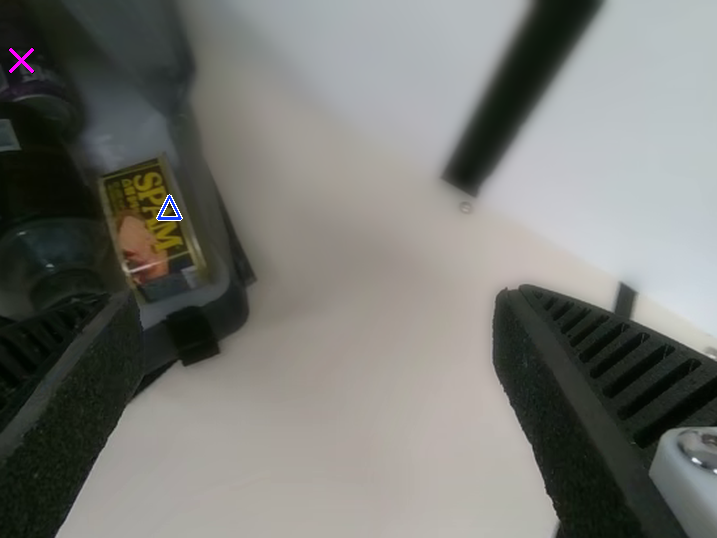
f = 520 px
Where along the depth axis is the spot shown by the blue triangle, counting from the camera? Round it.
About 34 cm.
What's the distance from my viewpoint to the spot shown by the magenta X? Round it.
Approximately 37 cm.
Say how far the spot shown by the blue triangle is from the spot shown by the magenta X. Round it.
~16 cm
